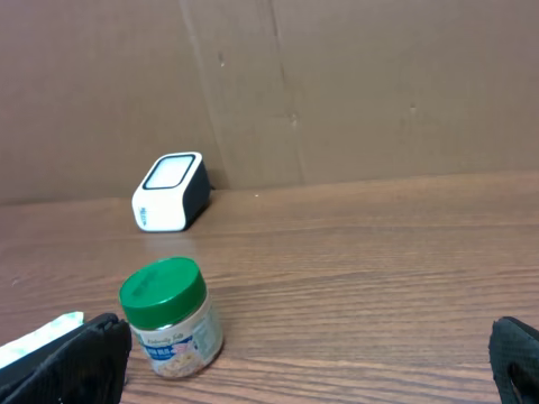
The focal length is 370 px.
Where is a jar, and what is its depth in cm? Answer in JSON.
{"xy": [166, 303], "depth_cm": 27.9}
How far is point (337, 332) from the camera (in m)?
0.33
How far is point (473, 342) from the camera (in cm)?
30.0
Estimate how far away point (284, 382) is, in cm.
29.5
